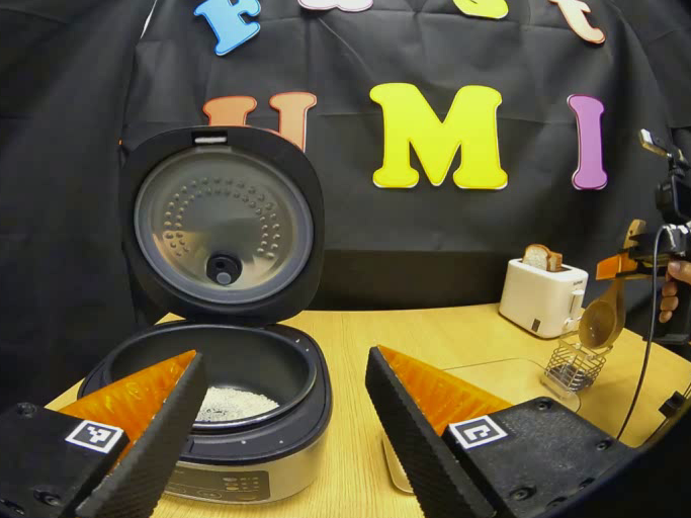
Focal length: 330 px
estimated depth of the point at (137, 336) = 0.258 m
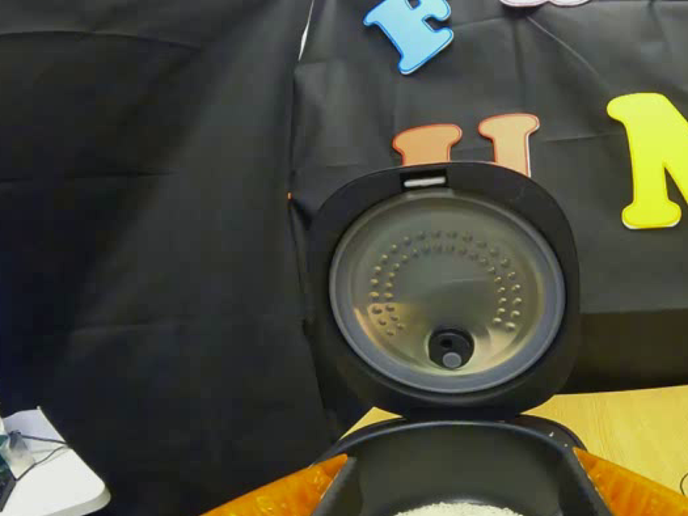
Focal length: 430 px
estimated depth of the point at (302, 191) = 0.952 m
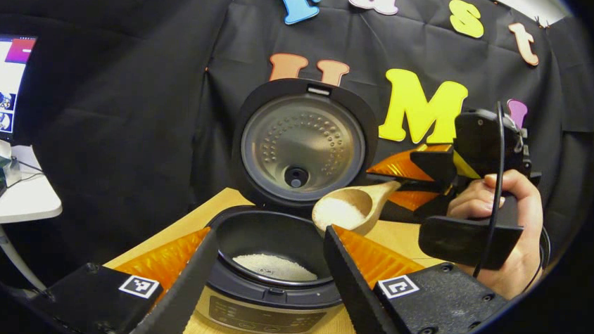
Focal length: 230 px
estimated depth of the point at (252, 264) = 0.318 m
